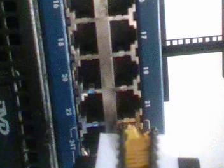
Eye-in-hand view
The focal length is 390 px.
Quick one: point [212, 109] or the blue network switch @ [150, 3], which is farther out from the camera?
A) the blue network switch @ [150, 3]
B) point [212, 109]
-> B)
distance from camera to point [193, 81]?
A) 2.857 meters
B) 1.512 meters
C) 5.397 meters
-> A)
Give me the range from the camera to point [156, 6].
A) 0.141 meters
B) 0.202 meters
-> A)
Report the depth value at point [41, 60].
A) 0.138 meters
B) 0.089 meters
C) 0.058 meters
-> A)
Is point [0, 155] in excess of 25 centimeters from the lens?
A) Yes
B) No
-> B)
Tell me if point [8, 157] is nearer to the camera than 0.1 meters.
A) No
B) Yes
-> A)
